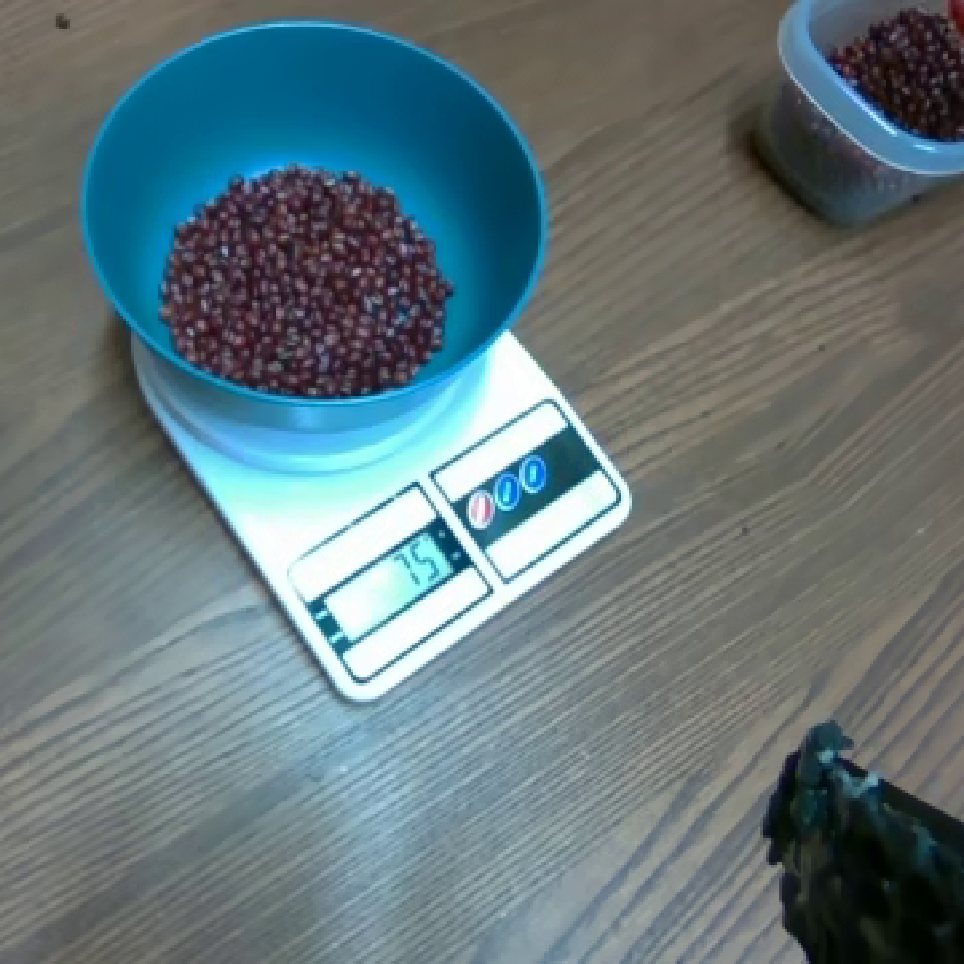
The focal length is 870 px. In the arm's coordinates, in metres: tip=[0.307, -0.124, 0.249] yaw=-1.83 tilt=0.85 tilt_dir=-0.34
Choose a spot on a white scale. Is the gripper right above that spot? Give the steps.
White scale: at (405, 520)
Where the gripper would land: (309, 831)
Gap right in the image ≈ 0.034 m
Gap up in the image ≈ 0.118 m
Image right, in the arm's axes = (cos(yaw), sin(yaw)) = (cos(-1.83), sin(-1.83)) = (-0.256, -0.967)
Image up, in the arm's axes = (-sin(yaw), cos(yaw)) = (0.967, -0.256)
Move = gap right * image right + gap up * image up = 0.034 * (-0.256, -0.967) + 0.118 * (0.967, -0.256) = (0.105, -0.063) m
Target = tip + move = (0.307, -0.124) + (0.105, -0.063) = (0.412, -0.187) m
Distance to move = sqrt(0.105^2 + (-0.063)^2) = 0.122 m
Lined up (within 0.02 m)? 0.122 >= 0.02, so no
